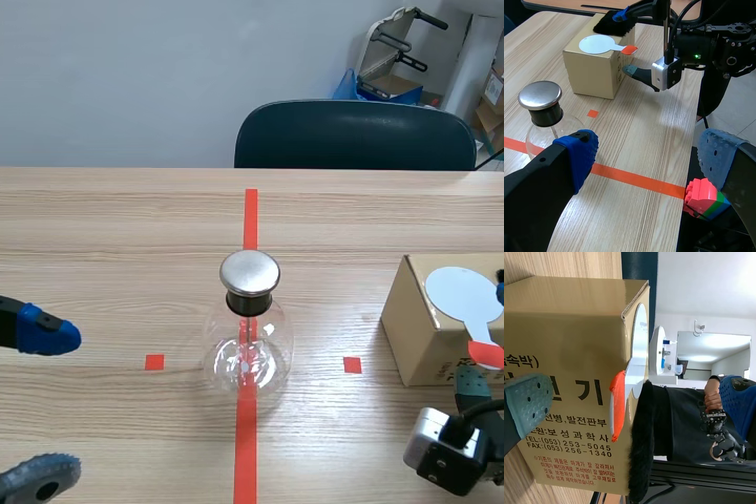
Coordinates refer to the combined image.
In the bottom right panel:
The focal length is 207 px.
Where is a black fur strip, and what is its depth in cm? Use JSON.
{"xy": [641, 446], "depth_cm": 15.1}
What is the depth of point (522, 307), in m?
0.107
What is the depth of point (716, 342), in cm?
269.7
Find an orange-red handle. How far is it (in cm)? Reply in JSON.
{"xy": [617, 404], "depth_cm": 8.9}
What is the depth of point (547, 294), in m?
0.129
